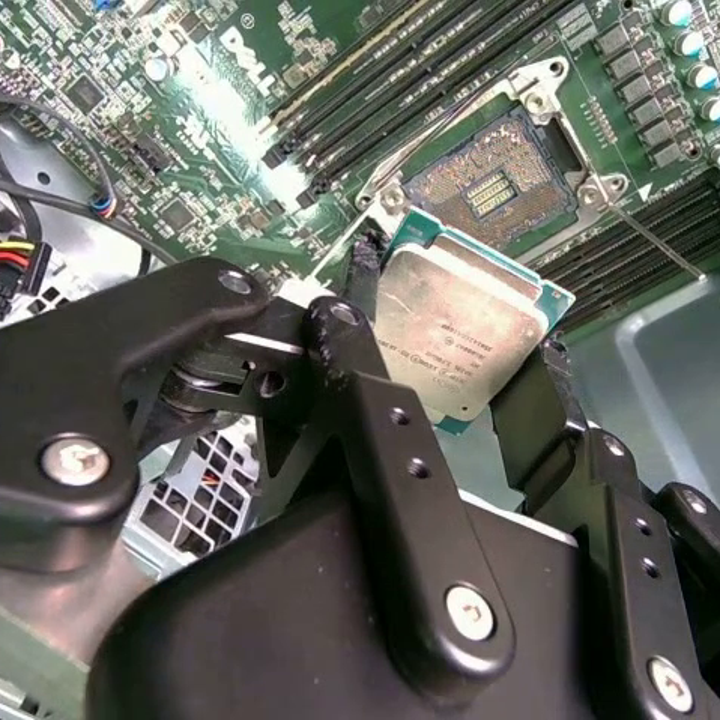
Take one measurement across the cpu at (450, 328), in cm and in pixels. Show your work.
True span ≈ 4.1 cm
Opposite edges: (377, 287), (519, 367)
Span in pixels = √((519 − 377)² + (367 − 287)²) = 163 px
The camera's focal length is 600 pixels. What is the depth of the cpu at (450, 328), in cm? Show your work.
Depth = focal length × true span / span in pixels = 600 × 4.1 / 163 = 15.1 cm
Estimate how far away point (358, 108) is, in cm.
23.9
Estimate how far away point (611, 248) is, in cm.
27.2
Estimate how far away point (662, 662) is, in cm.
7.0
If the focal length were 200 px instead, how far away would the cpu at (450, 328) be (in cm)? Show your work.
Depth = focal length × true span / span in pixels = 200 × 4.1 / 163 = 5.0 cm
